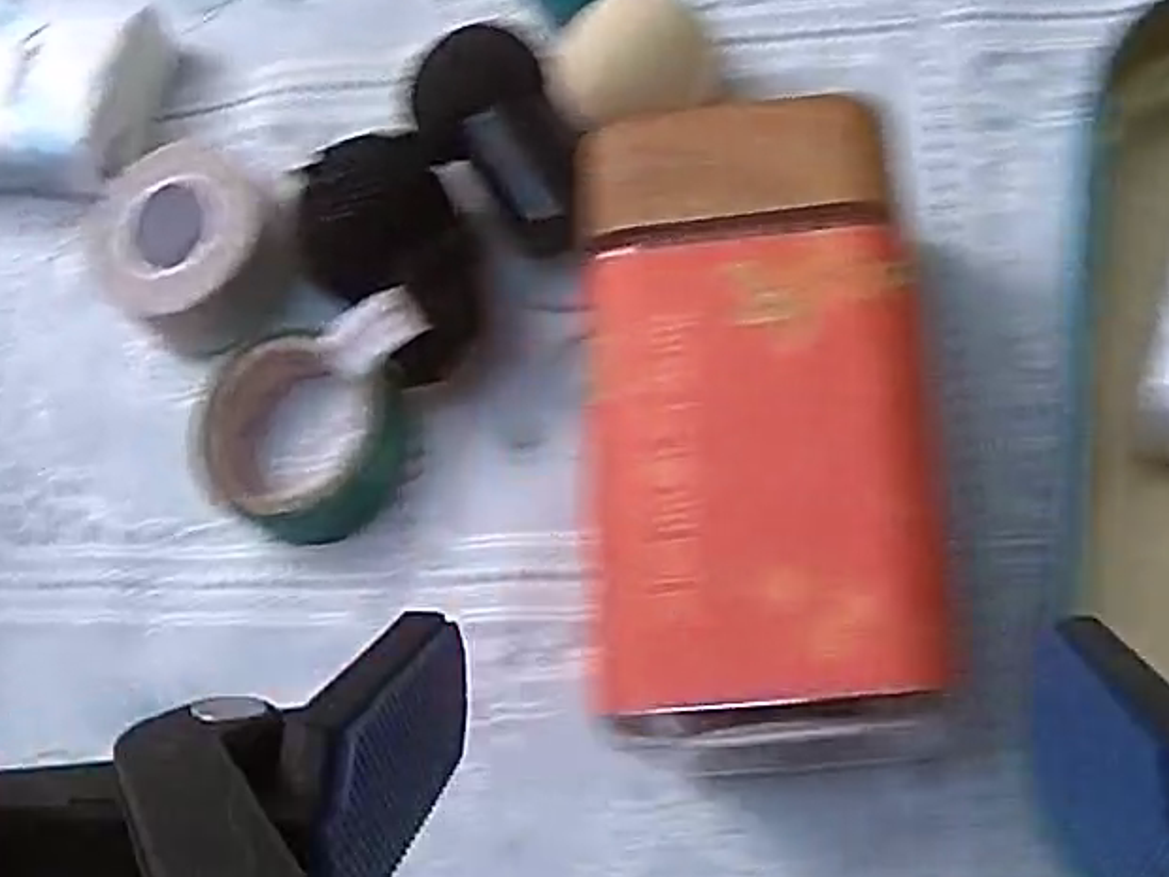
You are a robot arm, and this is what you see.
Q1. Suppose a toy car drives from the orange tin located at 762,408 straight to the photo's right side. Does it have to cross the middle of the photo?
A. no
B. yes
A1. A

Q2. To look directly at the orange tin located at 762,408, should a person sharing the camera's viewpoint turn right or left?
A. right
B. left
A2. A

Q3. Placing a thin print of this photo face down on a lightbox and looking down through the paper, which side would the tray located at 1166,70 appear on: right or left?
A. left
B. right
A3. A

